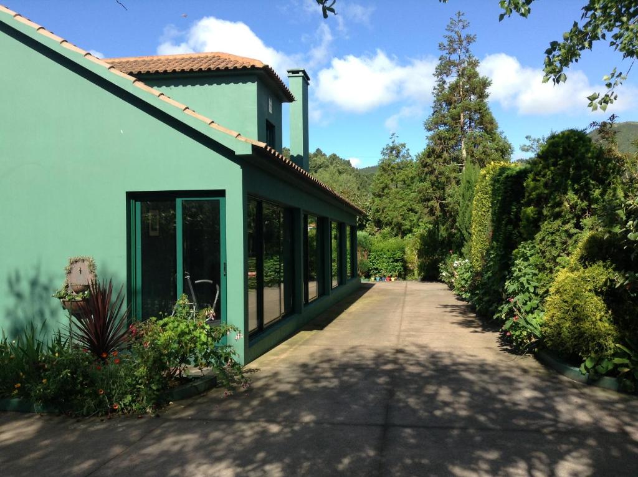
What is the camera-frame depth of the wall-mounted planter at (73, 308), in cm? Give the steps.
Edge pixels: (62, 307), (85, 308)
True size parallel to the image plane ≈ 32.7 cm
Apparent size = √((85 - 62)² + (308 - 307)²) = 23 px
Focal length ≈ 510 px
Depth = focal length × true size / apparent size = 510 × 32.7 / 23 = 725.1 cm
